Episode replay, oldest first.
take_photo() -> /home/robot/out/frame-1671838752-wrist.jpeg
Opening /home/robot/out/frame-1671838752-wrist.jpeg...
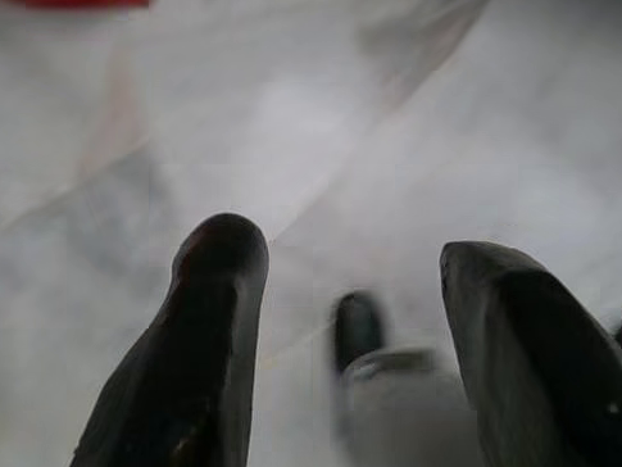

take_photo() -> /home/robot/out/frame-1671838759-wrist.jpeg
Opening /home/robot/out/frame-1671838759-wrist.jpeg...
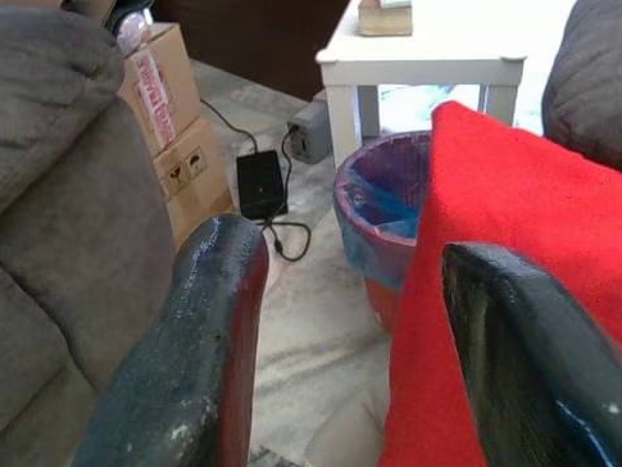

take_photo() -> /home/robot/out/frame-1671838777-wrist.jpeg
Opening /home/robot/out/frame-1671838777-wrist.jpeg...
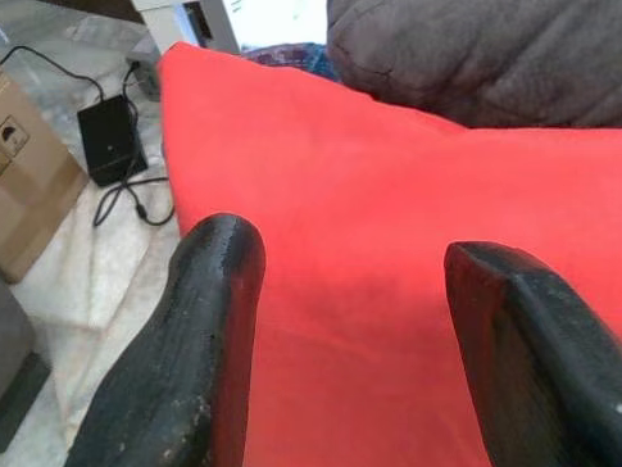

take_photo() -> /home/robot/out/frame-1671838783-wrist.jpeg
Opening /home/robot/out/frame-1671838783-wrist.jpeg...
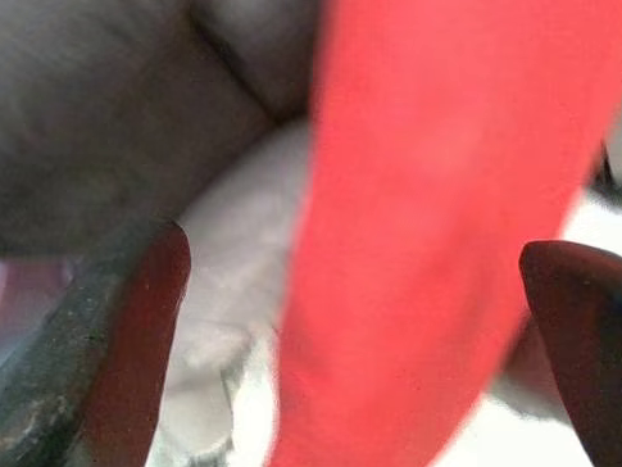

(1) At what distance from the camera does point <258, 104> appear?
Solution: 470 millimetres.
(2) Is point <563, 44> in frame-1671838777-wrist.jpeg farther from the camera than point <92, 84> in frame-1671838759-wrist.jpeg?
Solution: No.
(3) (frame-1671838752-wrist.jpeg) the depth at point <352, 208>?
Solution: 644 millimetres.
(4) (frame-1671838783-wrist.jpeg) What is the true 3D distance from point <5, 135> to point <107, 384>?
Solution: 220 millimetres.
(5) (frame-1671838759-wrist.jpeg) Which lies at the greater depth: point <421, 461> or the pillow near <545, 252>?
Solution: Point <421, 461>.
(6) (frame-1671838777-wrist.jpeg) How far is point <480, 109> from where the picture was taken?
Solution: 217 millimetres.
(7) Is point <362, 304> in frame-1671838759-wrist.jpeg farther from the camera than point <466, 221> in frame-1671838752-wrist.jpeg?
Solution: Yes.
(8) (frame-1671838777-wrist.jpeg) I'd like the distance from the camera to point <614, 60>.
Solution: 189 millimetres.
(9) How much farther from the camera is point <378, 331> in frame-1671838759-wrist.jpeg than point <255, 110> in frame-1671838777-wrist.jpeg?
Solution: 666 millimetres.
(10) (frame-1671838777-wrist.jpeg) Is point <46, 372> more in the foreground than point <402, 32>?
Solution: No.
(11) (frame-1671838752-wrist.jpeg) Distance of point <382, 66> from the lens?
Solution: 654 millimetres.
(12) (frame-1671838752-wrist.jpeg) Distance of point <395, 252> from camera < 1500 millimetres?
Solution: Yes.
